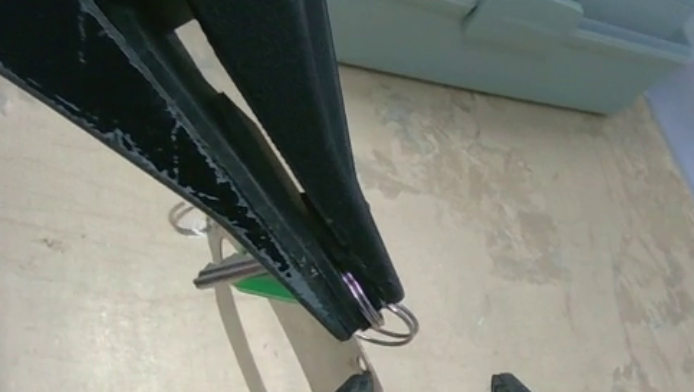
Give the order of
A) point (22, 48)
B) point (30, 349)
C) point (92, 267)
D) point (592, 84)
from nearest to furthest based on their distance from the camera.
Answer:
1. point (22, 48)
2. point (30, 349)
3. point (92, 267)
4. point (592, 84)

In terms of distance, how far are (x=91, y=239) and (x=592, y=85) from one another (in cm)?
46.7

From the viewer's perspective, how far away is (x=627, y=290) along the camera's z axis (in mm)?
537

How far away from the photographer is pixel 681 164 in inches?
26.67

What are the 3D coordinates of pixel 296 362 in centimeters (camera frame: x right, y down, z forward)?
(-3.2, 10.9, 40.7)

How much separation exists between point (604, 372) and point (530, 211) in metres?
0.156

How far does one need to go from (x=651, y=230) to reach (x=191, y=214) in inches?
17.24

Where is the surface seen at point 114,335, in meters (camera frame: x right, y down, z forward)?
(-0.136, 0.083, 0.386)

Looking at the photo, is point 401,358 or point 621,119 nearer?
point 401,358

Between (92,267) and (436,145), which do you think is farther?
(436,145)

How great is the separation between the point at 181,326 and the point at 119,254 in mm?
61

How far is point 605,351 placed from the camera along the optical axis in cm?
49.3

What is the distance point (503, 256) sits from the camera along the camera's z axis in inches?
20.20

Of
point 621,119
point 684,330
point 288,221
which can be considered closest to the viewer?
point 288,221

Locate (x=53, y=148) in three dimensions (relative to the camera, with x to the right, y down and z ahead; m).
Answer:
(-0.188, -0.029, 0.442)

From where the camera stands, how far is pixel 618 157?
0.641 meters

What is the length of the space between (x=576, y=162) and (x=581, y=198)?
4.5 centimetres

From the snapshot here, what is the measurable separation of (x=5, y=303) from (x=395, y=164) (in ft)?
0.958

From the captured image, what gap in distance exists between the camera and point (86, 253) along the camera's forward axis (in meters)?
0.409

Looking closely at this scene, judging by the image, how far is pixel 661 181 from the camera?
64.4 centimetres

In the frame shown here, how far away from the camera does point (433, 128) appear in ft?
1.865

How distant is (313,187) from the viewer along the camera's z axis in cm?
11.2

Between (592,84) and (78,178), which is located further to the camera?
(592,84)
